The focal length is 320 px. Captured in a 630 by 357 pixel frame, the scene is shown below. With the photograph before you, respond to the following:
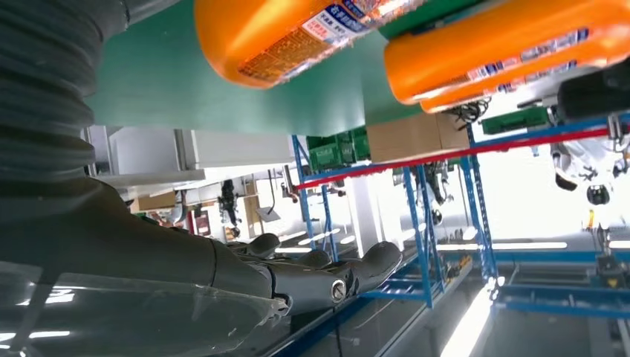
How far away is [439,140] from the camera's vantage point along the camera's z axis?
808 millimetres

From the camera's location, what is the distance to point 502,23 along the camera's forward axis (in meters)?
0.293

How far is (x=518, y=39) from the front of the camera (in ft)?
0.948

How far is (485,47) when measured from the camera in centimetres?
30.4

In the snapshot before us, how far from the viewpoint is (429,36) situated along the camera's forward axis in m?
0.331

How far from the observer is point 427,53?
1.092ft

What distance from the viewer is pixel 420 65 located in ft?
1.118
